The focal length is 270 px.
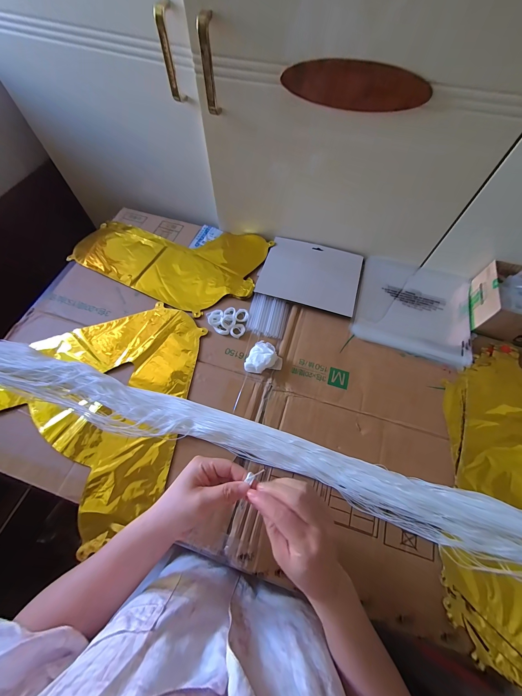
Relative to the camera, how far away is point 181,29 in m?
0.376

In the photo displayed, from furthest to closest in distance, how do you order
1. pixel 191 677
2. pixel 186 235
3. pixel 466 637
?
1. pixel 186 235
2. pixel 466 637
3. pixel 191 677

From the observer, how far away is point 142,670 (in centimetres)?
19.9

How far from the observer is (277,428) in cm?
42.0

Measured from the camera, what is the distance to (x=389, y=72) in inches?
13.49

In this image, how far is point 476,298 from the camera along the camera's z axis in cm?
52.2

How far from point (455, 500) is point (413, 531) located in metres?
0.072

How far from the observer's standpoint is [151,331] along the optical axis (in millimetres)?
487

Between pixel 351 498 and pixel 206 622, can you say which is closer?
pixel 206 622

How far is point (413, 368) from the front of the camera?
1.535 ft

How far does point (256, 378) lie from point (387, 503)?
260 millimetres

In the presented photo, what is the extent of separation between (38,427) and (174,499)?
11.40 inches

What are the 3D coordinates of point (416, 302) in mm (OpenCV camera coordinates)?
(313, -91, 534)

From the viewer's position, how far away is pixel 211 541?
0.362 metres

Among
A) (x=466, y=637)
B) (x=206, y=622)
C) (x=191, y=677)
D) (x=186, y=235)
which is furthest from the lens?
(x=186, y=235)

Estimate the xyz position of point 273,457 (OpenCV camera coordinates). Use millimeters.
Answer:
(18, 163, 393)

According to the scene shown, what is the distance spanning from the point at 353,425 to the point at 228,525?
0.236 m

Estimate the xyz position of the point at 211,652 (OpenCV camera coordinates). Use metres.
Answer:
(-0.044, 0.271, 0.236)

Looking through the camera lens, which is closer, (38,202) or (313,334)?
(313,334)

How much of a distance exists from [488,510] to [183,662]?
402 mm

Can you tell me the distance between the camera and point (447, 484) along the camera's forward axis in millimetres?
384

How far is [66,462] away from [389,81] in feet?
2.280

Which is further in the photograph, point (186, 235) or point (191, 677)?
point (186, 235)
